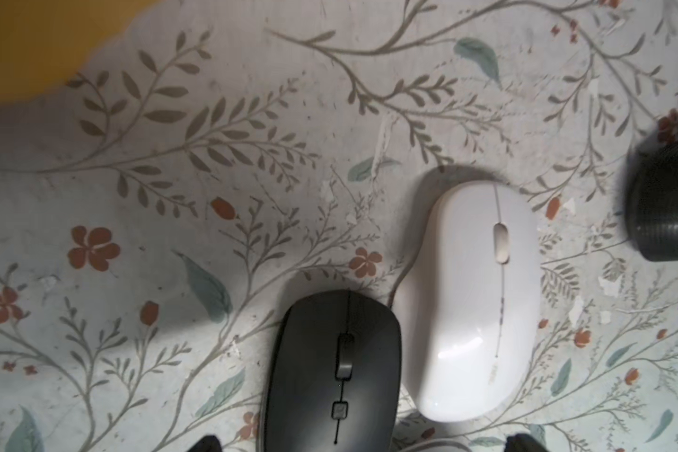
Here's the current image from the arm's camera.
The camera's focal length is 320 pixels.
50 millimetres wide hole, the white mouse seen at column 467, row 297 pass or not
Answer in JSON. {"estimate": false}
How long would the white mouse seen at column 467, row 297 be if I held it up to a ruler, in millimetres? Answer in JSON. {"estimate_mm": 100}
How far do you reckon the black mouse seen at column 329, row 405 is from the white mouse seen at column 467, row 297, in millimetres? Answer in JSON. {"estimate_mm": 69}
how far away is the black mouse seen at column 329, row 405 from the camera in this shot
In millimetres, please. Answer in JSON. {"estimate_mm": 126}
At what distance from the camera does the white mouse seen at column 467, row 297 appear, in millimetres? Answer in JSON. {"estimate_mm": 129}
